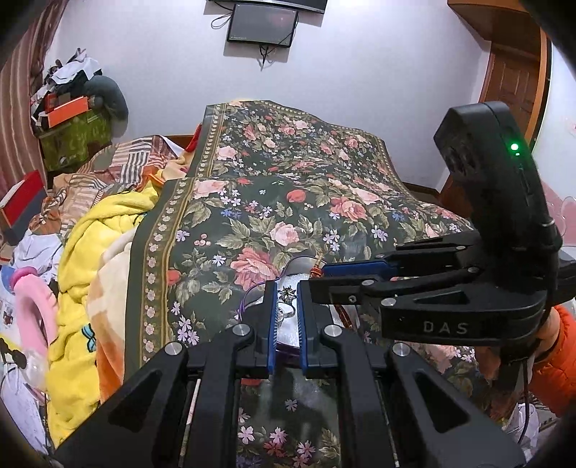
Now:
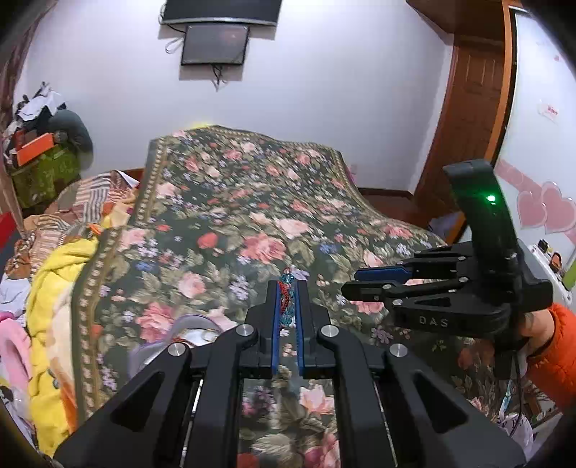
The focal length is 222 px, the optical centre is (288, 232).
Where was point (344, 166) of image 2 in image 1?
[387, 154]
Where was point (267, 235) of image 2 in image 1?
[348, 199]
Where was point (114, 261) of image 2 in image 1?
[191, 207]
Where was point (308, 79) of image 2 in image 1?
[351, 68]
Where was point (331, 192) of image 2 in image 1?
[377, 177]
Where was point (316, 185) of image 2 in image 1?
[364, 168]
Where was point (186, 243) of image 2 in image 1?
[272, 196]
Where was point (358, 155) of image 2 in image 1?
[392, 148]
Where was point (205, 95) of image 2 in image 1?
[249, 73]
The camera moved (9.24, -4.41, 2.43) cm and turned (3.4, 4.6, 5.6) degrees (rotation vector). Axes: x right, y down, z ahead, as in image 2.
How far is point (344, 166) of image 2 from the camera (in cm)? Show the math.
Same point in image 1: (387, 154)
Lens distortion: too large to triangulate
Estimated depth ≈ 88.6 cm
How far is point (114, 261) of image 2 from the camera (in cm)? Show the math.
Same point in image 1: (191, 207)
Lens distortion: too large to triangulate
Estimated depth ≈ 23.9 cm
